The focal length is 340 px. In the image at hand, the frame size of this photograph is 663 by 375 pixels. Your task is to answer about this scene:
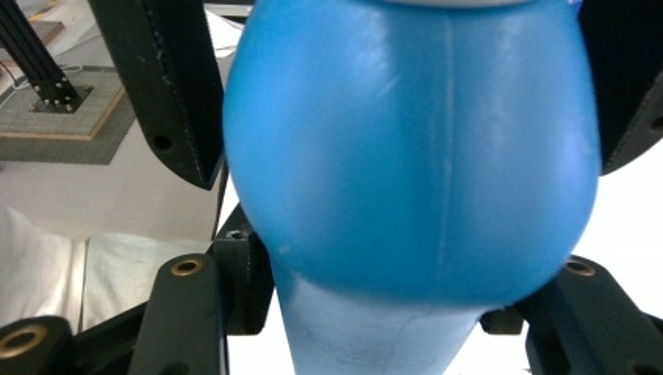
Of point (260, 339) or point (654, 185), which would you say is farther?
point (654, 185)

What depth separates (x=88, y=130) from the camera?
1.205 m

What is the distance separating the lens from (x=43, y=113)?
125.9cm

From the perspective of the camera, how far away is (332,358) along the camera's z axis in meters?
0.082

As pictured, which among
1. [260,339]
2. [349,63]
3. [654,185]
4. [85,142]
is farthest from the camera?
[85,142]

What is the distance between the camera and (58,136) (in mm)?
1199

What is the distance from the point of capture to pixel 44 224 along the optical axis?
39.39 inches

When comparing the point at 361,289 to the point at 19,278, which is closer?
the point at 361,289

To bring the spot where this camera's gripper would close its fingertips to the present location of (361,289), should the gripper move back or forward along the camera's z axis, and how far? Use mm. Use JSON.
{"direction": "back", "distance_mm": 58}

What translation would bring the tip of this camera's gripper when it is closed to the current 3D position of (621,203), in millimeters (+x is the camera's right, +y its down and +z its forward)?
(267, 10, 208)

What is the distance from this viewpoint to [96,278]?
37.4 cm

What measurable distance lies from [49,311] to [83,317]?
32 millimetres

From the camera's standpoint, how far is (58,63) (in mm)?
1494

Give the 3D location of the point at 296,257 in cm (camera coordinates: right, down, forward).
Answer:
(-0.6, 1.1, 5.5)

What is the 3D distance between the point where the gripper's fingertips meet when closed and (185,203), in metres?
1.052

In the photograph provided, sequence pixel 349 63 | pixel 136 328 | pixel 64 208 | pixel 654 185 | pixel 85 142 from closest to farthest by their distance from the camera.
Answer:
pixel 349 63 → pixel 136 328 → pixel 654 185 → pixel 64 208 → pixel 85 142

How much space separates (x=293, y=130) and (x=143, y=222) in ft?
3.680

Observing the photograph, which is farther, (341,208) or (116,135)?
(116,135)

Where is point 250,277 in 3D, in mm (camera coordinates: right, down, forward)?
(-18, 20, 75)

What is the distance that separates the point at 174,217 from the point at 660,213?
41.89 inches

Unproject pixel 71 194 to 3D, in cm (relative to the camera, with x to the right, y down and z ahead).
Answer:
(-82.3, 2.4, 106.8)

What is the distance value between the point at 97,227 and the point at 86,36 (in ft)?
3.880

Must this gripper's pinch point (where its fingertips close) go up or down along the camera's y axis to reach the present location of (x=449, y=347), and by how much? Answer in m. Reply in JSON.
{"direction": "down", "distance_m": 0.030}

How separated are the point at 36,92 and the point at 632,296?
1814mm

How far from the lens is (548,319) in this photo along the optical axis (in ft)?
0.211

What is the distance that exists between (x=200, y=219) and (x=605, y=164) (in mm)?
1074

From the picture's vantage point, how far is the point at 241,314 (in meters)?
0.075
